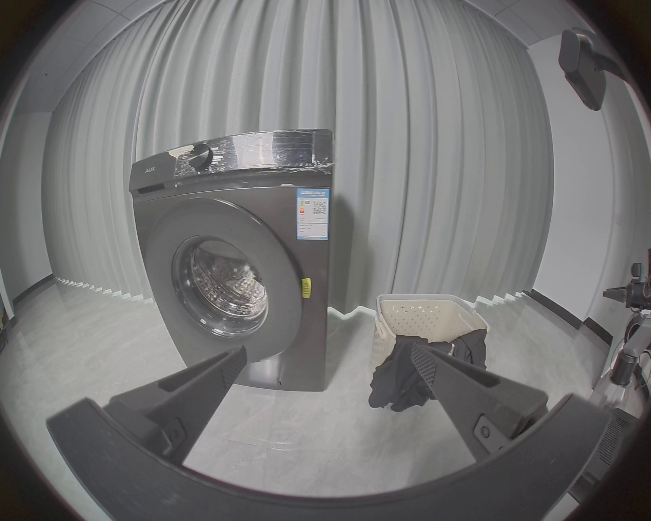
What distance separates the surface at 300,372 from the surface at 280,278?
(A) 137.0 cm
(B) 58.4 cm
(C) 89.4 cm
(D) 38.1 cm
(D) 38.1 cm
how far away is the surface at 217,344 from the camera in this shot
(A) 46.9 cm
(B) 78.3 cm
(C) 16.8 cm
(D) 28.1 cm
(A) 46.9 cm
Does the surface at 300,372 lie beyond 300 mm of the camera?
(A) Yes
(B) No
(A) Yes
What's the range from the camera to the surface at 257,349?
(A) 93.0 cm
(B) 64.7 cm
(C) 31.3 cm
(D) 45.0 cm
(D) 45.0 cm
